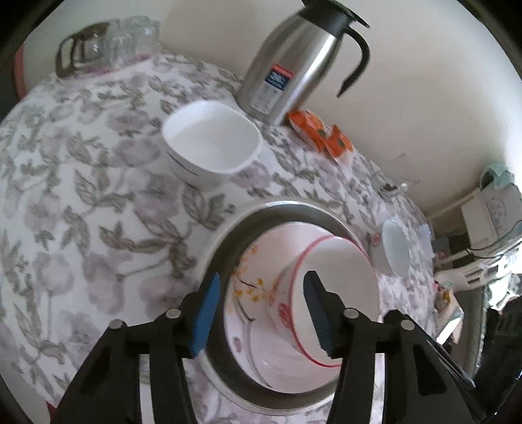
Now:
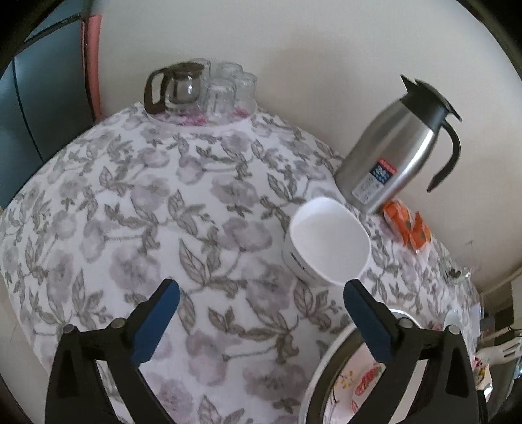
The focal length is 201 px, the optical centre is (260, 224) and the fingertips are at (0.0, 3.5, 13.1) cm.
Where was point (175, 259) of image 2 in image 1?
[71, 188]
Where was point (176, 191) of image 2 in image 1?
[76, 132]
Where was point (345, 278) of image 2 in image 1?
[230, 169]
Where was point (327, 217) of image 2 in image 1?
[213, 121]
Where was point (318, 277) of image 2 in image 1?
[201, 170]
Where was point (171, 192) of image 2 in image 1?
[72, 134]
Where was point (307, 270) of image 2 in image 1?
[188, 168]
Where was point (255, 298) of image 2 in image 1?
[142, 209]
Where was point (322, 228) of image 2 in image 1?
[208, 131]
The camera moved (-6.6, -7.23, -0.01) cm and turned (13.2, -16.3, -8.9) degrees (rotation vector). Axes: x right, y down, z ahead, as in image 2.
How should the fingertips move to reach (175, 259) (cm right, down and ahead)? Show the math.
Same point in image 1: (71, 188)
Lens distortion: too large to triangulate
Depth by eye ≈ 22.6 cm
Right of the camera ≈ -10.3 cm
Down from the camera ≈ 4.2 cm
From the fingertips = (right, down, depth) - fingertips = (-10.3, 4.2, 22.6) - (0.0, 3.5, 13.1) = (-10.3, 0.7, 9.5) cm
Is that point where the fingertips would close? no
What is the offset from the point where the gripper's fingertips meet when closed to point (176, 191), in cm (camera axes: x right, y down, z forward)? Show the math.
Same point in image 1: (76, 132)
Lens distortion: too large to triangulate
Depth by eye ≈ 27.5 cm
Right of the camera ≈ -12.3 cm
Down from the camera ≈ -4.9 cm
From the fingertips = (right, down, depth) - fingertips = (-12.3, -4.9, 27.5) - (0.0, 3.5, 13.1) = (-12.3, -8.4, 14.4) cm
Is that point where the fingertips would close? no
